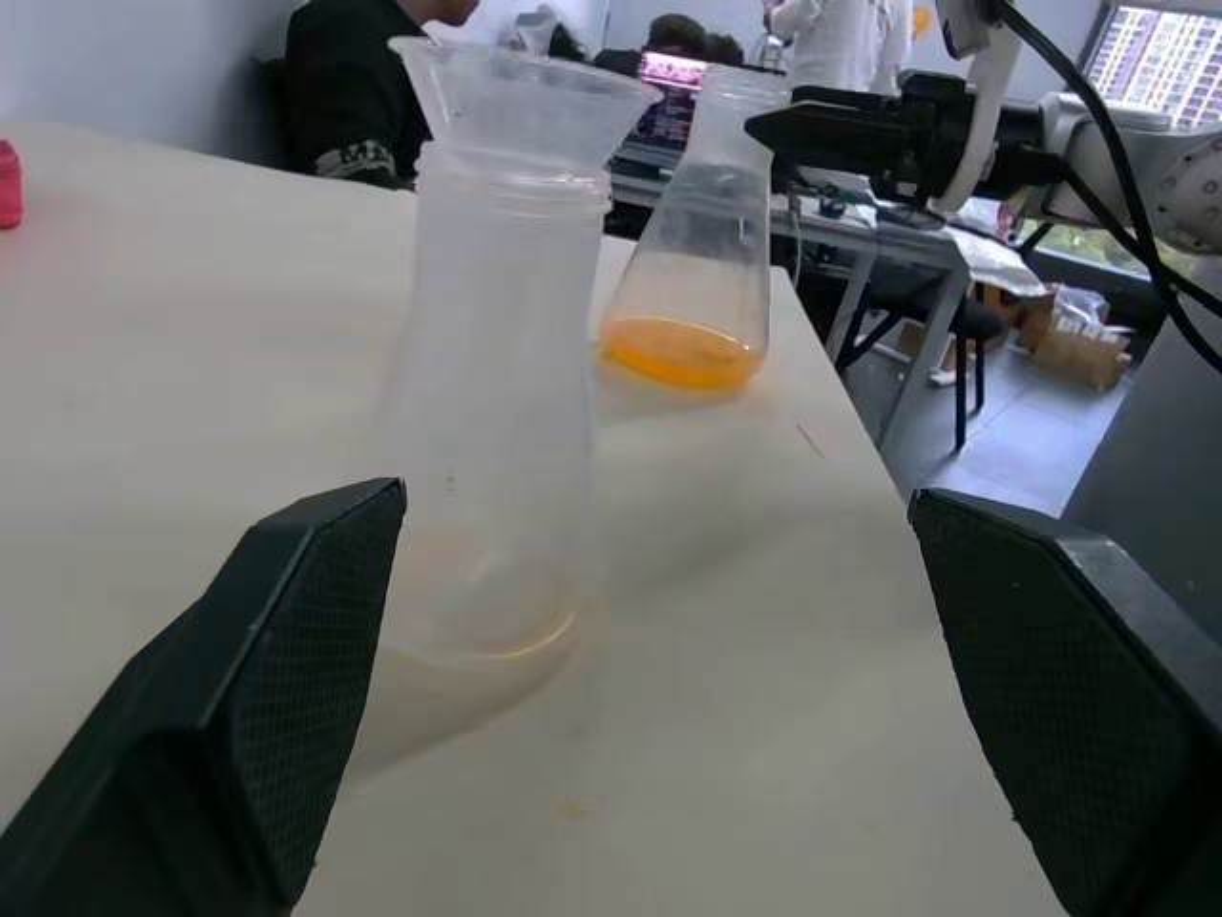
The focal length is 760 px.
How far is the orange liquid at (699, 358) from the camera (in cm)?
45.4
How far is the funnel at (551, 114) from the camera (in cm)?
16.3
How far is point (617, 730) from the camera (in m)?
0.20
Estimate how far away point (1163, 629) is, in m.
0.06
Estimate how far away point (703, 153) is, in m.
0.38
